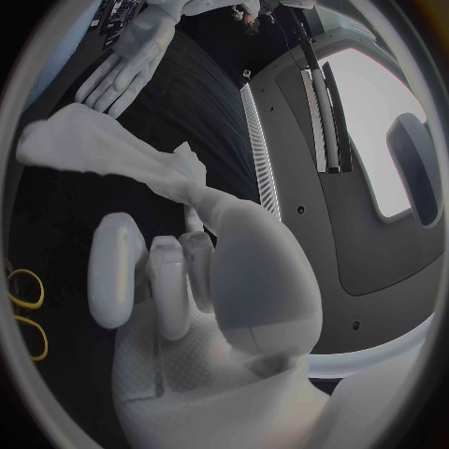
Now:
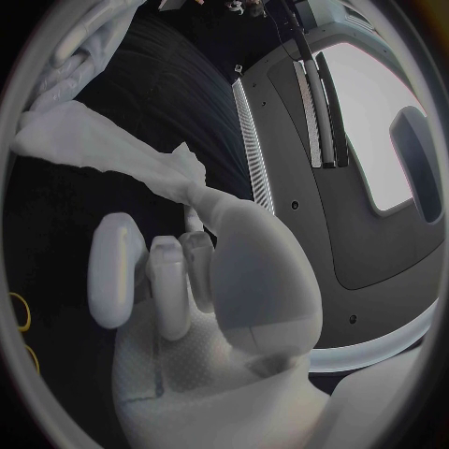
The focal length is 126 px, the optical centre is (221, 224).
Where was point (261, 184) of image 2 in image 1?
[268, 188]
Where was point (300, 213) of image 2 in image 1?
[306, 218]
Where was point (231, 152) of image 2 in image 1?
[239, 155]
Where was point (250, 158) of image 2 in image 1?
[257, 163]
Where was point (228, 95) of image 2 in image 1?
[237, 100]
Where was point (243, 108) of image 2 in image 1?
[251, 114]
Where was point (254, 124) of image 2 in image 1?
[262, 128]
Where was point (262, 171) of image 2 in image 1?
[269, 175]
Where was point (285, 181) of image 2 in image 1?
[292, 185]
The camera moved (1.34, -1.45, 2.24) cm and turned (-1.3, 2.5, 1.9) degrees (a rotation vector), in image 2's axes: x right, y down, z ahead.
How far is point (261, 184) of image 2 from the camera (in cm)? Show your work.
Match in image 1: (268, 188)
Lens distortion: too large to triangulate
Estimated depth ~ 150.5 cm
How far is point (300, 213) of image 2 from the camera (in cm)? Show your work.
Match in image 1: (306, 218)
Lens distortion: too large to triangulate
Estimated depth ~ 113.3 cm
